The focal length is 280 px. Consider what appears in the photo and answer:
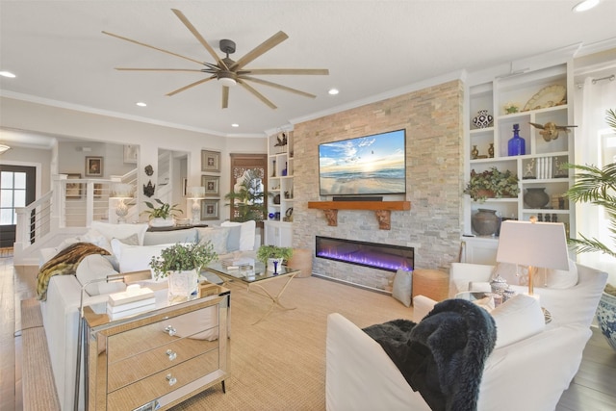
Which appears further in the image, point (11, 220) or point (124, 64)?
point (11, 220)

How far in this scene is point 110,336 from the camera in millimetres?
1447

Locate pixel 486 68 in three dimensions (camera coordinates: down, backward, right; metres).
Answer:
(-1.67, -3.38, 2.18)

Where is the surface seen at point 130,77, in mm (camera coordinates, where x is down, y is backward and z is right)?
(-1653, -3586, -2293)

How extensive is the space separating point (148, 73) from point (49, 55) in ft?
3.14

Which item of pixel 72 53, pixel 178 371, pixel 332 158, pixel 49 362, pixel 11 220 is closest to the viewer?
pixel 178 371

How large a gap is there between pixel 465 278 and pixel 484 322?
1893mm

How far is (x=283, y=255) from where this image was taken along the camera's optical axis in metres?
3.25

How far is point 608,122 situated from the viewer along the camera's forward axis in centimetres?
272

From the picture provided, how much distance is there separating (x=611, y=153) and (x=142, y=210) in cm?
697

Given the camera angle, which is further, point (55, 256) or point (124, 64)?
point (124, 64)

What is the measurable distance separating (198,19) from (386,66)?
6.84 ft

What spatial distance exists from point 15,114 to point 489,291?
6.60m

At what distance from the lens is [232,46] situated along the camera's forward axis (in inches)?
109

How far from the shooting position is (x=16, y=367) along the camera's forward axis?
86.0 inches

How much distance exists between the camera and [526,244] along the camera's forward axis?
6.23ft

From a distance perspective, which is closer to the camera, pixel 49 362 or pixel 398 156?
pixel 49 362

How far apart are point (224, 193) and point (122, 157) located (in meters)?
3.25

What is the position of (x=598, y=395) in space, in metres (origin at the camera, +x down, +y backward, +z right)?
(1.28, -1.88, 1.96)

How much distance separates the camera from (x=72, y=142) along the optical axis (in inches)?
280

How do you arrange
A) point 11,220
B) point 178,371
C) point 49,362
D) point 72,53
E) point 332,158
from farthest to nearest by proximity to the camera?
1. point 11,220
2. point 332,158
3. point 72,53
4. point 49,362
5. point 178,371

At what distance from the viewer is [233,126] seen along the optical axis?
6.03 m

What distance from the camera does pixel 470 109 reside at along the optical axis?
12.4 feet
